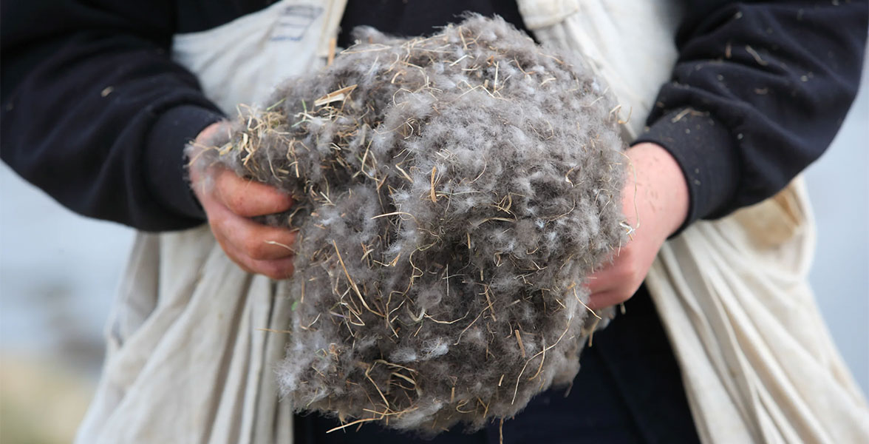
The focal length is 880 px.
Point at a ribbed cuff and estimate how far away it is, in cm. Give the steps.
Location: (700, 159)
Edges: (676, 109), (725, 214)
Size in the image = √((725 − 676)² + (214 − 109)²) = 116 px
True size ≈ 7.8 cm
Depth = focal length × true size / size in the image = 880 × 7.8 / 116 = 59.2 cm
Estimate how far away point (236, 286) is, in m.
0.655
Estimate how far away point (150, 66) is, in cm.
66.7
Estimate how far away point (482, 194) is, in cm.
45.8
